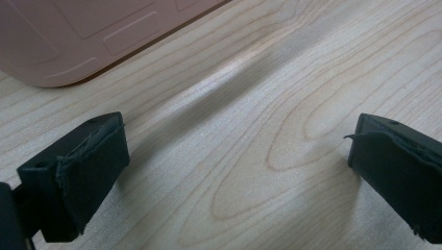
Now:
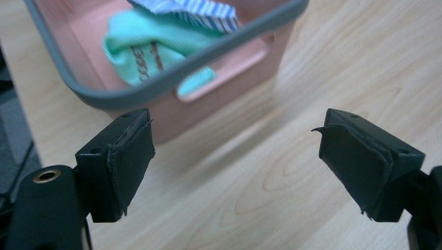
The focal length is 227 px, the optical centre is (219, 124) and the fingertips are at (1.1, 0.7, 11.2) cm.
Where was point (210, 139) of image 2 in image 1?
[164, 77]
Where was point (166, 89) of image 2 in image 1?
out of view
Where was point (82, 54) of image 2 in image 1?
out of view
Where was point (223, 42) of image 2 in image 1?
out of view
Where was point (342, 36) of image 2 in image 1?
out of view
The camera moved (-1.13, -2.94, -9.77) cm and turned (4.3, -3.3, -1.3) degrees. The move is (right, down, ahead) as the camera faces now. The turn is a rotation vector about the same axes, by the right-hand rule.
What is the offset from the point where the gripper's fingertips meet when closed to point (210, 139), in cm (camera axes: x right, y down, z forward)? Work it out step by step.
Same point in image 1: (164, 77)
Lens distortion: small
With the camera's turn undone = (164, 77) rotated by (-4.3, 3.3, 1.3) degrees = (179, 94)
Parallax in y = 94 - 139 = -45 px
Pixels from centre = 94 - 124 = -30 px
Depth = (focal length · move down - pixels from centre · move ahead) / parallax = (227 · (-2.94) - (-30) · (-9.77)) / (-45) = (-667.38 - 293.1) / (-45) = -960.48 / (-45) = 21.3 cm
Right of the camera = (x - centre x) · depth / focal length = (210 - 219) · 21.3 / 227 = -0.8 cm
Down from the camera = (y - centre y) · depth / focal length = (139 - 124) · 21.3 / 227 = 1.4 cm
Offset = (right, down, depth) - fingertips = (-0.8, 1.4, 21.3) - (1.1, 0.7, 11.2) = (-1.9, 0.7, 10.1) cm
Between the fingers? no
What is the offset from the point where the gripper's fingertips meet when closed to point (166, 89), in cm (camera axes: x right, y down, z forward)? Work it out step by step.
Same point in image 1: out of view, so can't triangulate
Estimated depth ≈ 14.2 cm
Right of the camera = (x - centre x) · depth / focal length = (166 - 219) · 14.2 / 227 = -3.3 cm
Down from the camera = (y - centre y) · depth / focal length = (89 - 124) · 14.2 / 227 = -2.2 cm
Offset = (right, down, depth) - fingertips = (-3.3, -2.2, 14.2) - (1.1, 0.7, 11.2) = (-4.4, -2.9, 3.0) cm
Between the fingers? no
